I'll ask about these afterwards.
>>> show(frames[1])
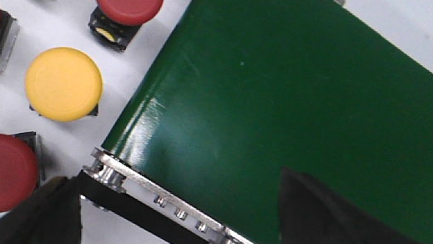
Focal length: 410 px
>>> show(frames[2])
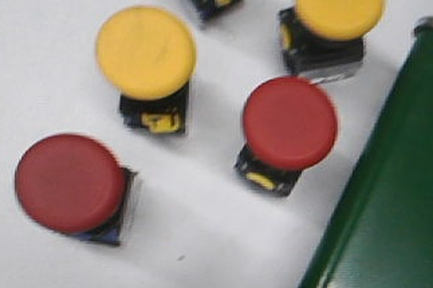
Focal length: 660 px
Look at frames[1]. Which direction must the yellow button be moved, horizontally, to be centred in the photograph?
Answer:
right
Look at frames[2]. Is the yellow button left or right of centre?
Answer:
left
